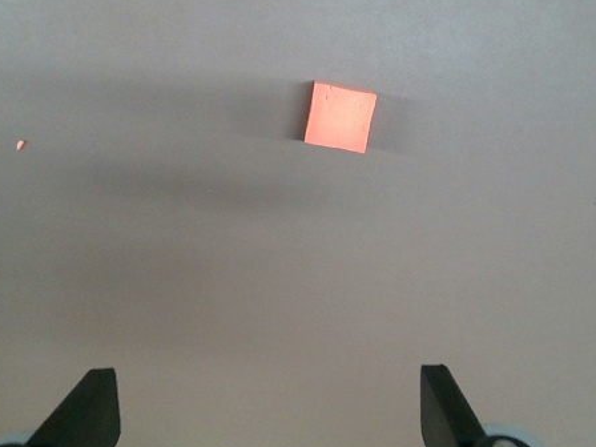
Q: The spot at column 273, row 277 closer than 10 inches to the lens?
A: no
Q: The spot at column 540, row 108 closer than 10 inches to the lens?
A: no
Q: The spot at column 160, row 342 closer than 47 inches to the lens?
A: yes
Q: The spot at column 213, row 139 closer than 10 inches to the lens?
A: no
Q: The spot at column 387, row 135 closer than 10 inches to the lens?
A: no
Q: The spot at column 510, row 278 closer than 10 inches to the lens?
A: no
